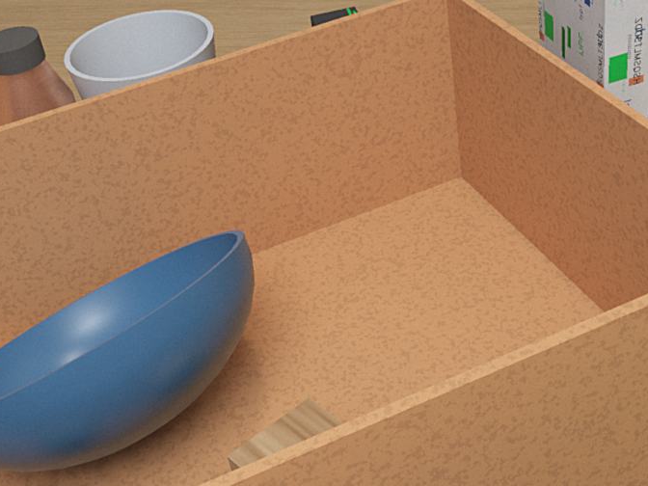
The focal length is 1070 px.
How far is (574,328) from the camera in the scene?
0.338 m

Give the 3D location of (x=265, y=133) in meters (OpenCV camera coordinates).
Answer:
(-0.030, -0.056, 0.555)

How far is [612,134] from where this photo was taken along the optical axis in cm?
44.9

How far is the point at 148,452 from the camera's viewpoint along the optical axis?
1.591 ft

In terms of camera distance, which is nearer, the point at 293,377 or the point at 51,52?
the point at 293,377

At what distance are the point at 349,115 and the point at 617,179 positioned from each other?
0.164 meters

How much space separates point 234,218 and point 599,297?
194 mm

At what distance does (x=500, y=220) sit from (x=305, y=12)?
32.6cm

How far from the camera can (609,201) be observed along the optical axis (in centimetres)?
47.1

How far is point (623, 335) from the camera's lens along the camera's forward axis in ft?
1.130

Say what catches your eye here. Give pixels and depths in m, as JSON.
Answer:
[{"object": "bowl", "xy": [108, 375], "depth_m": 0.396}]

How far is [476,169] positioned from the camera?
1.960 feet

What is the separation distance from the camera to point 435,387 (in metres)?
0.327

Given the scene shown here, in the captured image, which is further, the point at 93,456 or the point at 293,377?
the point at 293,377

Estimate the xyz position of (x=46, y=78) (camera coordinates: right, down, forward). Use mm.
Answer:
(-145, -86, 569)

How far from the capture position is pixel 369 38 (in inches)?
21.66

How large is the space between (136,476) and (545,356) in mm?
217

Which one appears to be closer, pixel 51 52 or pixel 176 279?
pixel 176 279
